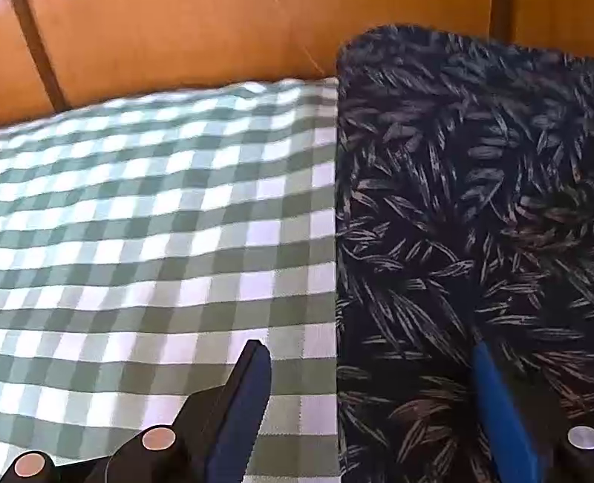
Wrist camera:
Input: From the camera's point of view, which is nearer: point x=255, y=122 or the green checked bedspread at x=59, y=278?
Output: The green checked bedspread at x=59, y=278
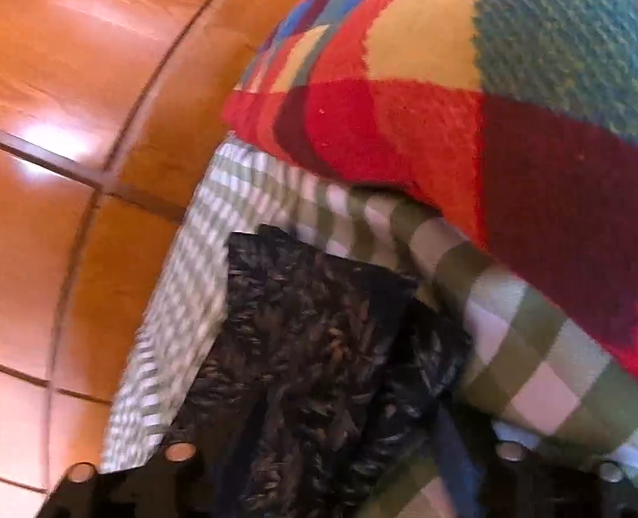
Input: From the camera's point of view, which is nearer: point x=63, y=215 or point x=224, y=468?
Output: Point x=224, y=468
